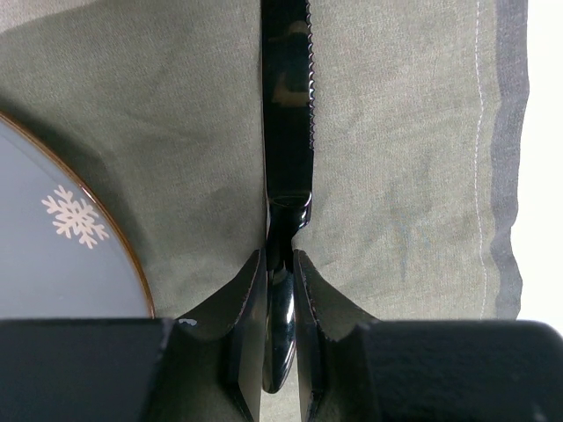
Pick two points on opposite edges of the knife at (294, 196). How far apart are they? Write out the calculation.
Physical size ≈ 1.8 cm
Opposite edges: (266, 196), (311, 196)
Apparent size = 311 − 266 = 45 px
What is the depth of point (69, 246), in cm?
13.0
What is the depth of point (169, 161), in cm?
12.8
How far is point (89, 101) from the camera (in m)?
0.117
